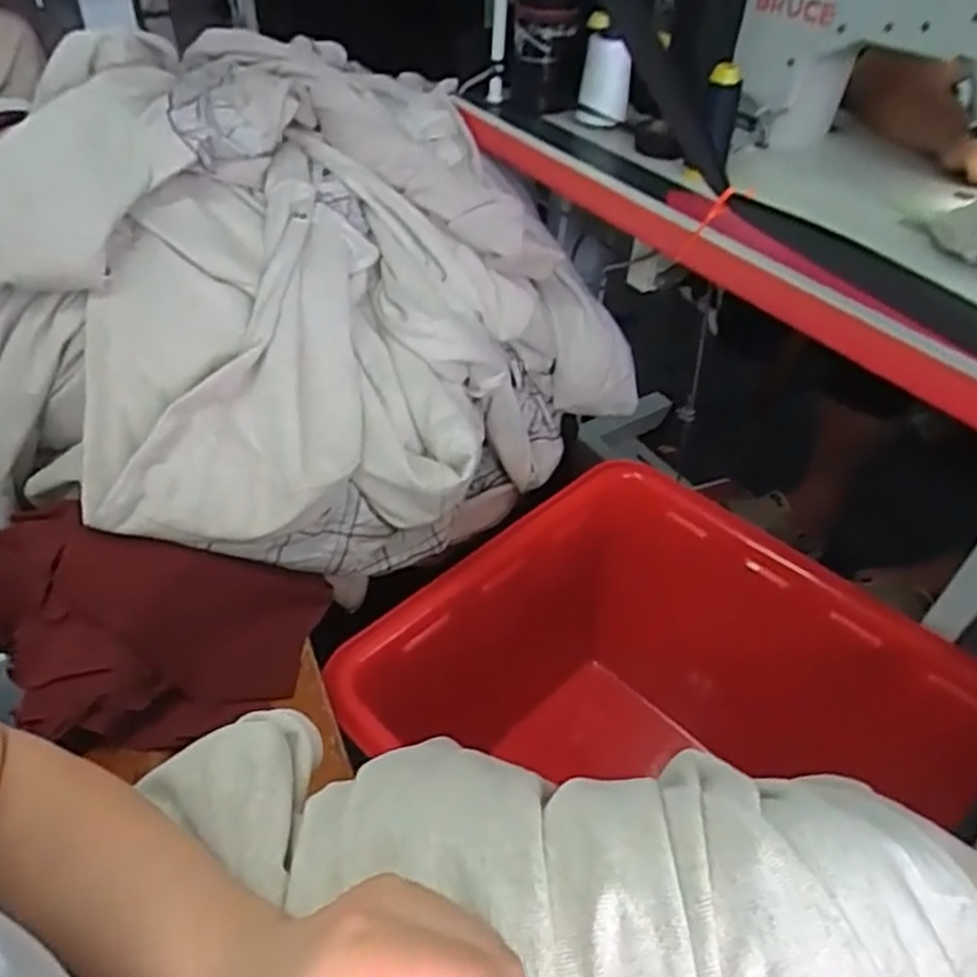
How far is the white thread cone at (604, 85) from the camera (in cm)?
101.4
